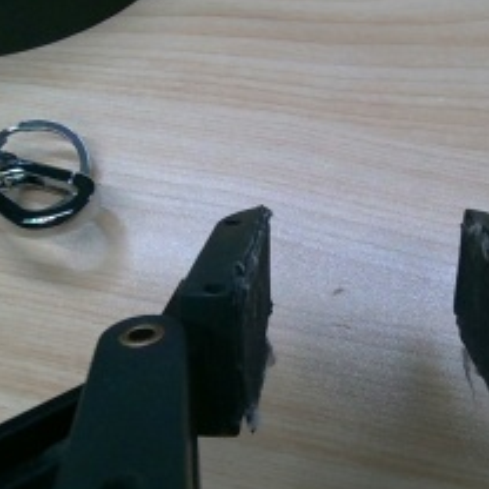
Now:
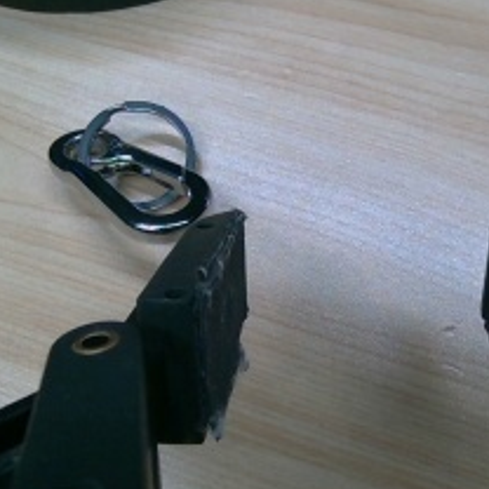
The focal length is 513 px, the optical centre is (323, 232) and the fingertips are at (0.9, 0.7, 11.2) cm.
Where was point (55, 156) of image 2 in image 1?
out of view
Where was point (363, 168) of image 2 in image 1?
[250, 158]
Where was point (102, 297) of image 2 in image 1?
[0, 301]
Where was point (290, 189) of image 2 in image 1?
[181, 184]
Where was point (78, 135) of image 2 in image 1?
out of view
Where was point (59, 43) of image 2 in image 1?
out of view
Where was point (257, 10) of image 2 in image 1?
[152, 37]
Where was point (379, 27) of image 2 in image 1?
[264, 37]
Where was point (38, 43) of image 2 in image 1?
out of view
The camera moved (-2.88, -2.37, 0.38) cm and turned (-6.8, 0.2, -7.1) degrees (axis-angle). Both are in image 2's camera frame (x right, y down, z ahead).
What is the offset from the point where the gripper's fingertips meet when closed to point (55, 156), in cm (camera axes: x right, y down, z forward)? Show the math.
Same point in image 1: out of view, so can't triangulate
Depth ≈ 12.7 cm
Right of the camera = (x - centre x) · depth / focal length = (55 - 323) · 12.7 / 513 = -6.6 cm
Down from the camera = (y - centre y) · depth / focal length = (156 - 232) · 12.7 / 513 = -1.9 cm
Offset = (right, down, depth) - fingertips = (-6.6, -1.9, 12.7) - (0.9, 0.7, 11.2) = (-7.5, -2.6, 1.5) cm
Would closing now pinch that exact spot? no
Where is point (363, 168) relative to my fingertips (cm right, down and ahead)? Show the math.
Same point in image 1: (250, 158)
Lens distortion: small
With the camera's turn undone = (250, 158) rotated by (6.8, -0.2, 7.1) degrees = (260, 86)
Disparity in x = 260 - 363 = -103 px
Pixels from centre = 260 - 323 = -63 px
Depth = (focal length · move right - pixels from centre · move ahead) / disparity = (513 · (-2.88) - (-63) · 0.38) / (-103) = (-1477.44 - (-23.94)) / (-103) = -1453.5 / (-103) = 14.1 cm
Right of the camera = (x - centre x) · depth / focal length = (363 - 323) · 14.1 / 513 = 1.1 cm
Down from the camera = (y - centre y) · depth / focal length = (168 - 232) · 14.1 / 513 = -1.8 cm
Offset = (right, down, depth) - fingertips = (1.1, -1.8, 14.1) - (0.9, 0.7, 11.2) = (0.2, -2.5, 2.9) cm
Would closing now pinch that exact spot? no
